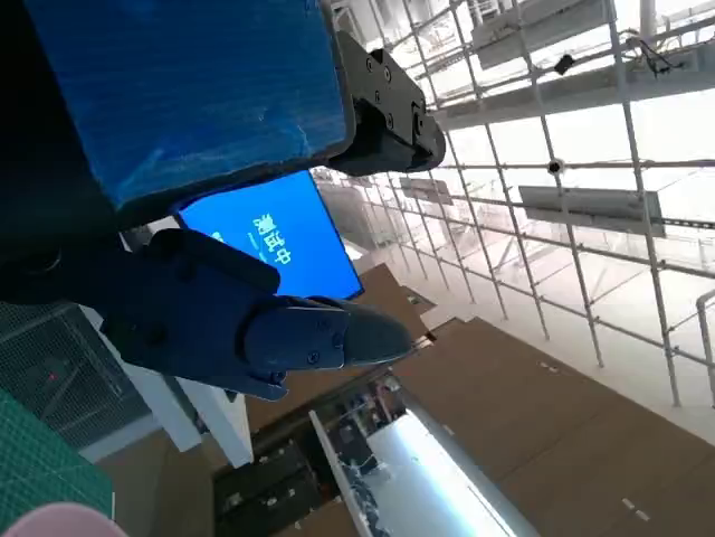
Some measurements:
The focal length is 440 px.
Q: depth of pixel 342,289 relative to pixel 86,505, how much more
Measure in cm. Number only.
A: 72.4
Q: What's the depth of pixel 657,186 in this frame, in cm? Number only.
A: 260.3
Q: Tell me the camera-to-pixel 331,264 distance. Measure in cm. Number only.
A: 116.6
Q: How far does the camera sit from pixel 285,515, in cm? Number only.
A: 216.3
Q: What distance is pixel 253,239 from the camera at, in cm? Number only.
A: 109.9
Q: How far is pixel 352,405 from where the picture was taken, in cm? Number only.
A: 277.8
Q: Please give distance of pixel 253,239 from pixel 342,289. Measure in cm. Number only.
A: 26.6
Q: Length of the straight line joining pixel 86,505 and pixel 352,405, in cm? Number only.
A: 241.9
